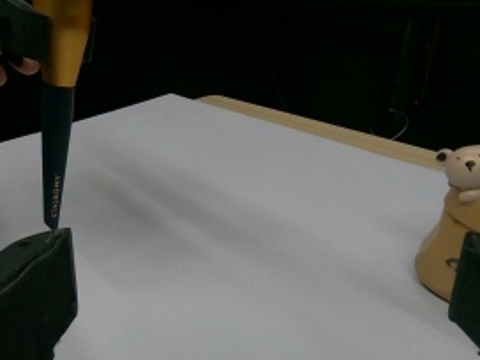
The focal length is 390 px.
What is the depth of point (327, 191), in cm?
37.5
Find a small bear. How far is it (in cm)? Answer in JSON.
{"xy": [475, 163], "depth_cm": 20.4}
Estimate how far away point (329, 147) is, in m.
0.46
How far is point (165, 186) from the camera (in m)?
0.40
